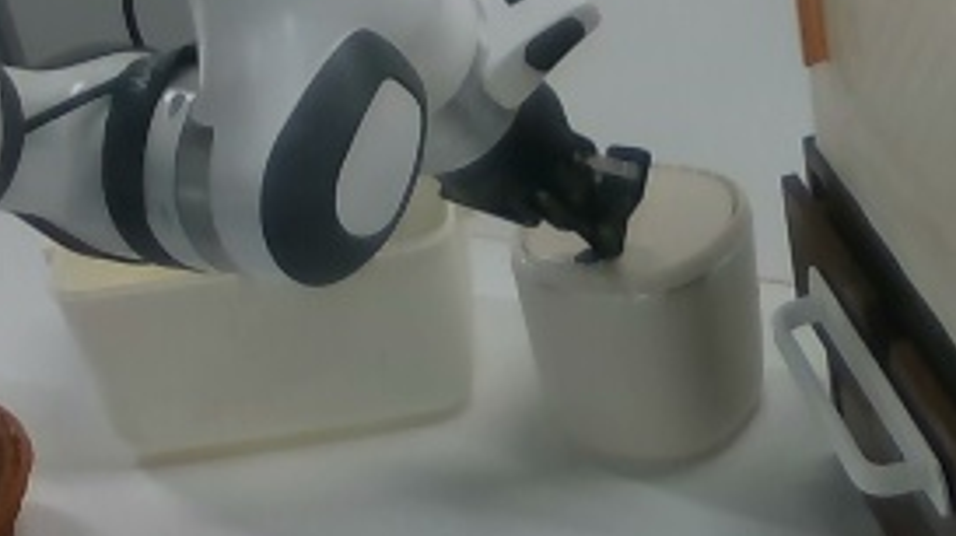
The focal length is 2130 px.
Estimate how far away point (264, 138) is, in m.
0.89
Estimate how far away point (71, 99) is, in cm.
93.5
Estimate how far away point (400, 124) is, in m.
0.93
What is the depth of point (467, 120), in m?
1.00
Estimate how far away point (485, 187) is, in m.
1.06
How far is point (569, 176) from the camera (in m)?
1.09
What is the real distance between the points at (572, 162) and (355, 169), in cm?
19.6
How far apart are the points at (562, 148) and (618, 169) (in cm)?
3.7
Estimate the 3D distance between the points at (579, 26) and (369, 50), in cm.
13.2
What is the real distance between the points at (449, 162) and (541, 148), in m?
0.06
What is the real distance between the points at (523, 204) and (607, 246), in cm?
7.4
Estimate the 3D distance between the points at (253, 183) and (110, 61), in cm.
12.2
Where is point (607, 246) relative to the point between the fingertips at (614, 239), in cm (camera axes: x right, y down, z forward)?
-0.3, 0.5, -1.7
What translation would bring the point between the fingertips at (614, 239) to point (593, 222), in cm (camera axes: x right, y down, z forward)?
-1.0, -0.6, -5.2
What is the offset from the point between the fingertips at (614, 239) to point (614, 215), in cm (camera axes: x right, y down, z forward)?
0.3, -0.8, -7.2
